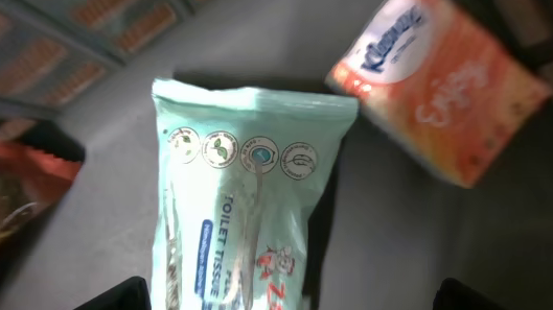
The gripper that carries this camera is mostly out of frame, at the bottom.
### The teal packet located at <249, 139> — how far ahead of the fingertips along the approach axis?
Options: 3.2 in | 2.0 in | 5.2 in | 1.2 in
2.0 in

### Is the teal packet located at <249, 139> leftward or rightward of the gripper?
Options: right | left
left

